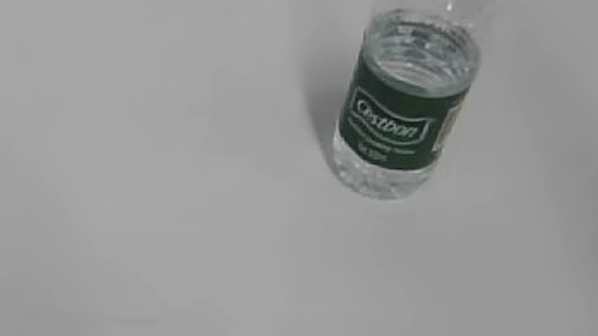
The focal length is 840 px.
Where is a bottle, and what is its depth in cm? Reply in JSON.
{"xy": [432, 12], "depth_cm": 38.9}
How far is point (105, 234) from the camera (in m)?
0.431
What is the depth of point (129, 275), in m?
0.416
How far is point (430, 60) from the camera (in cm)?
39.9
